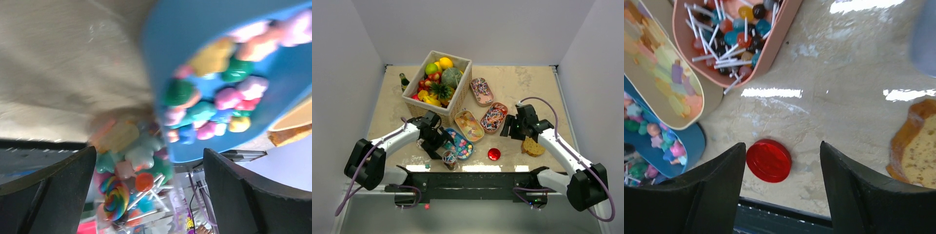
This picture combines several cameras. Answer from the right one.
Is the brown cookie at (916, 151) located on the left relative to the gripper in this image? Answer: no
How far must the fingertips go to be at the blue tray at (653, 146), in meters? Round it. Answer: 0.28 m away.
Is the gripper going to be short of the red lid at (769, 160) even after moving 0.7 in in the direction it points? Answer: yes
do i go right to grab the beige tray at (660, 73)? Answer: no
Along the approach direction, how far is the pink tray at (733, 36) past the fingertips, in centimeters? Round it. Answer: Estimated 11 cm.
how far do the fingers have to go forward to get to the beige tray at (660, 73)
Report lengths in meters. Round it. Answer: Something like 0.14 m.
